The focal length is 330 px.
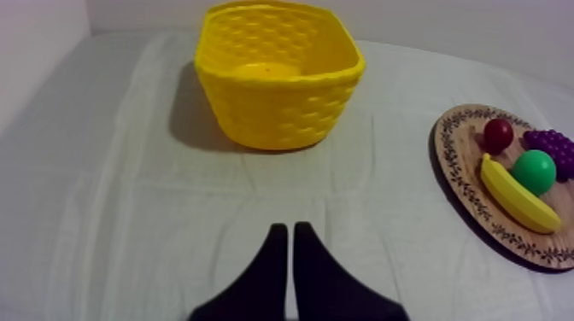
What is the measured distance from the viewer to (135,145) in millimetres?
389

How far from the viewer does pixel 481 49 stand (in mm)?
667

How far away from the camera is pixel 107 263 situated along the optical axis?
274 mm

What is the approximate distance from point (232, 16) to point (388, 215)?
35.9 cm

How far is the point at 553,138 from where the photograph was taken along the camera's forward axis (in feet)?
1.370

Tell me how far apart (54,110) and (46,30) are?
0.188m

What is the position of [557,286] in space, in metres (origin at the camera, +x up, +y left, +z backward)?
(-0.152, -0.334, -0.284)

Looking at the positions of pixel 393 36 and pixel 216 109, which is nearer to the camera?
pixel 216 109

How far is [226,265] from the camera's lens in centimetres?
29.1

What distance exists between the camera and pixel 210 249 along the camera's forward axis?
301 millimetres

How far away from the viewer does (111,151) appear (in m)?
0.378

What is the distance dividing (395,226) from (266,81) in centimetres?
20.3

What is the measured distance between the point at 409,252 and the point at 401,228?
3.1 centimetres

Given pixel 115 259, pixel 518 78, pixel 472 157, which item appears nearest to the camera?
pixel 115 259

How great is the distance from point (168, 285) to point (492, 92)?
68.2 cm

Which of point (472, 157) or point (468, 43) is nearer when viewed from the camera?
point (472, 157)

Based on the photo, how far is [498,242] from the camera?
329 mm

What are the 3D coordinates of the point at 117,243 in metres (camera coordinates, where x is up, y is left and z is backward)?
(-0.080, 0.168, -0.291)

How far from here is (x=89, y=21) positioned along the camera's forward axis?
599 millimetres

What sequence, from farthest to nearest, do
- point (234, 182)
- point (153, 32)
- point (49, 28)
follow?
point (153, 32), point (49, 28), point (234, 182)

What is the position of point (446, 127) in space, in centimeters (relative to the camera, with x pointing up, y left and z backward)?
(5.4, -24.2, -45.9)

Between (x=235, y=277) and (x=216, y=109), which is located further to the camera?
(x=216, y=109)

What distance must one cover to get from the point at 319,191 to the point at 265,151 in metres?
0.086
